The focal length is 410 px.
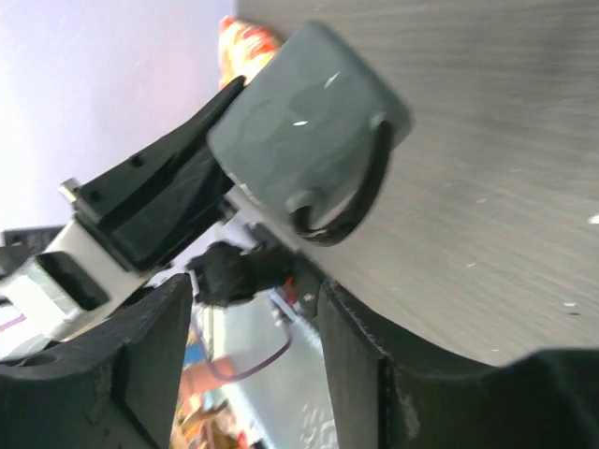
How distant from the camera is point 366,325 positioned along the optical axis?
9.4 centimetres

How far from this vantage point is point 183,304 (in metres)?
0.12

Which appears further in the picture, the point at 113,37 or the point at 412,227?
the point at 113,37

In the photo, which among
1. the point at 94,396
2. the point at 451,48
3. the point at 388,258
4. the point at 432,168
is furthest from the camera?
the point at 388,258

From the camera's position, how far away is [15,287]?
191 mm

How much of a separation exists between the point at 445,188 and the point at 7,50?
2.145 feet

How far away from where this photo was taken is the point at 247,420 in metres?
0.93

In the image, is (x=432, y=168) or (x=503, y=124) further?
(x=432, y=168)

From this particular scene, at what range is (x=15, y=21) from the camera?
1.863 ft

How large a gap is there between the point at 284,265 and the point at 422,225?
267 mm

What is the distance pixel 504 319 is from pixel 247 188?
24.6 cm

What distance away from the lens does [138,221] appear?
0.23 m

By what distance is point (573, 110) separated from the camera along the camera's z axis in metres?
0.27

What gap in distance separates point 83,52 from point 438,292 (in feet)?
2.10

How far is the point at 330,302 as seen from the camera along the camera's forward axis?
0.376ft

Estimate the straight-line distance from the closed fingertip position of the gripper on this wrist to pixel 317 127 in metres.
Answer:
0.09

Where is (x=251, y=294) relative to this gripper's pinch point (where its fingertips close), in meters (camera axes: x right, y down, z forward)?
(-0.054, 0.081, 0.434)

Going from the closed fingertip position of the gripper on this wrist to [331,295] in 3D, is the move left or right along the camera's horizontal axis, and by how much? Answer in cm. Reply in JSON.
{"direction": "right", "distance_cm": 2.6}

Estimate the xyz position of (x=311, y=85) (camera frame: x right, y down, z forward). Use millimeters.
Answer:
(5, -68, 199)

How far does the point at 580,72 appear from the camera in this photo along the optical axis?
0.27 m

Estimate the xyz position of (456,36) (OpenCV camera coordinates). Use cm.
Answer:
(12.3, -14.8, 33.3)

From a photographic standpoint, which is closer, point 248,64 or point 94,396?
point 94,396

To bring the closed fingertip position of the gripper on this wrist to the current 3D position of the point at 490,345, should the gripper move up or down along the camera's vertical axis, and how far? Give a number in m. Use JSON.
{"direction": "down", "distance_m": 0.082}

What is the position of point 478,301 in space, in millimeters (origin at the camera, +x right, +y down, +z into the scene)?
(150, 66, 355)

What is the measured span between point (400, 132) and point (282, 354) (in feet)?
1.90

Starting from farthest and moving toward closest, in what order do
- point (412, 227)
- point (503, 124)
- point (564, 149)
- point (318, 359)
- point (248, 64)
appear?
point (318, 359), point (248, 64), point (412, 227), point (503, 124), point (564, 149)

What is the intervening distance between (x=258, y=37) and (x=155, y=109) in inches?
11.16
